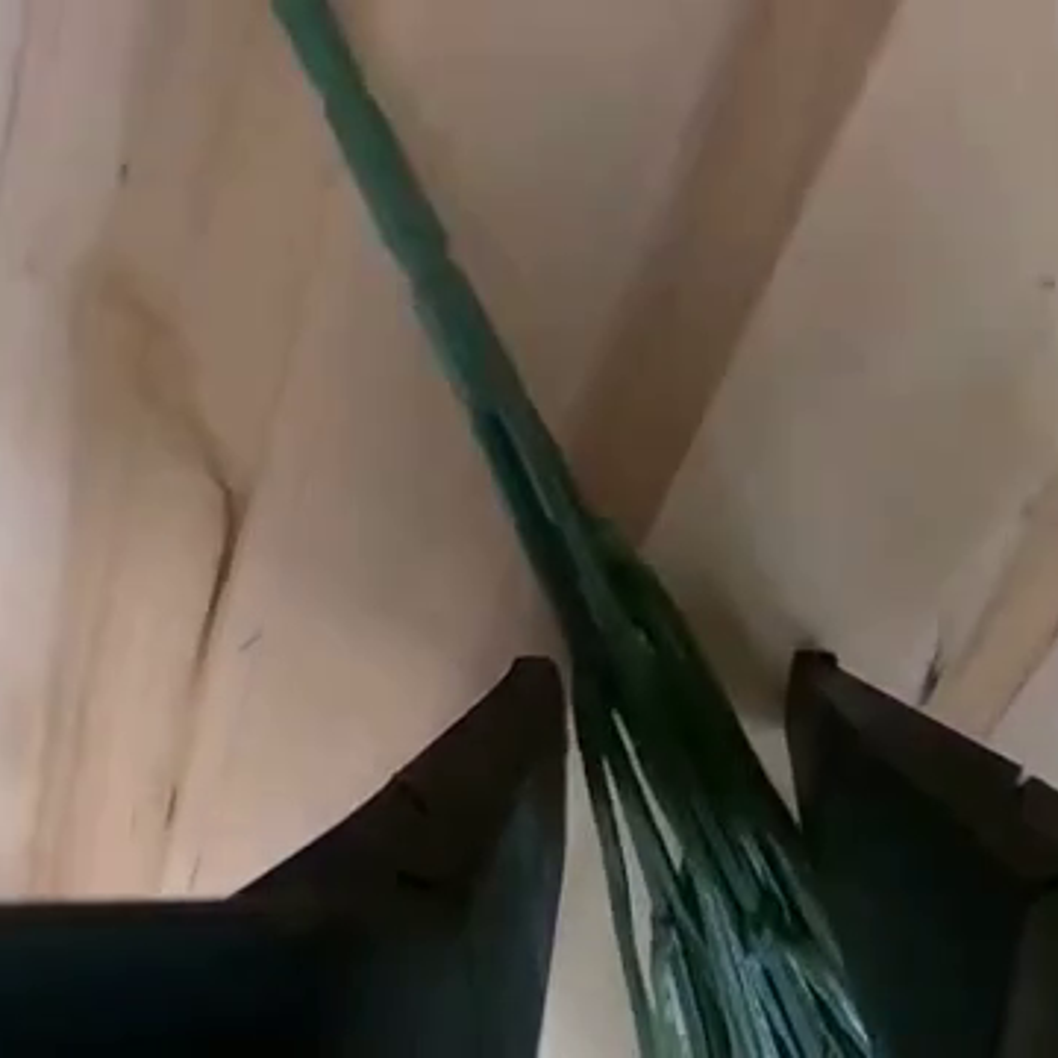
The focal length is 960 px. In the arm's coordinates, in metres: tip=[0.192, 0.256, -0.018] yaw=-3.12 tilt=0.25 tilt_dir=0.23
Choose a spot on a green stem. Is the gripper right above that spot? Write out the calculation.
Green stem: pixel (415, 268)
Where the gripper would land: (697, 691)
Offset right in the picture ≈ -0.024 m
Offset up in the picture ≈ 0.049 m
Picture right, in the arm's axes = (cos(yaw), sin(yaw)) = (cos(-3.12), sin(-3.12)) = (-1.000, -0.022)
Picture up, in the arm's axes = (-sin(yaw), cos(yaw)) = (0.022, -1.000)
Move = offset right × picture right + offset up × picture up = -0.024 × (-1.000, -0.022) + 0.049 × (0.022, -1.000) = (0.025, -0.048) m
Target = tip + move = (0.192, 0.256) + (0.025, -0.048) = (0.217, 0.208) m
Distance to move = √(0.025² + (-0.048)²) = 0.054 m
Lined up (within 0.02 m)? 0.054 ≥ 0.02, so no
